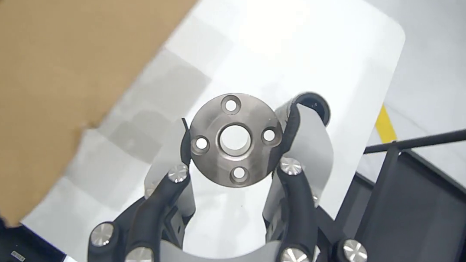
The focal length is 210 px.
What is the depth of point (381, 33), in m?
0.358
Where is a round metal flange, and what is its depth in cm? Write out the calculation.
Pixel: (240, 166)
Edges: (233, 93), (239, 186)
Size in pixels = sqrt((239 - 233)^2 + (186 - 93)^2) = 93 px
Real size ≈ 5.2 cm
Depth = focal length * real size / size in pixels = 210 * 5.2 / 93 = 11.7 cm
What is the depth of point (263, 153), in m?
0.114
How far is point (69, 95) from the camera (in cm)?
12.9
